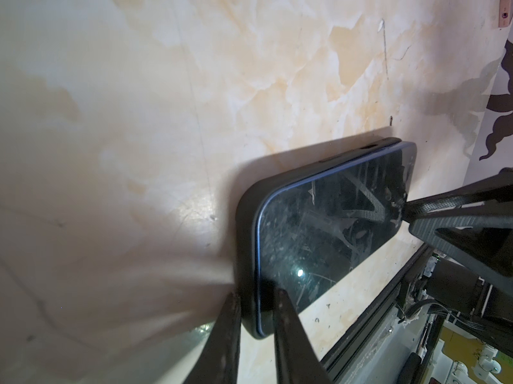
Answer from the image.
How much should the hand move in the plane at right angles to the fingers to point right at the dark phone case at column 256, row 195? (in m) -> 0.002 right, 0.048 up
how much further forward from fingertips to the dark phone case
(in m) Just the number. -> 0.009
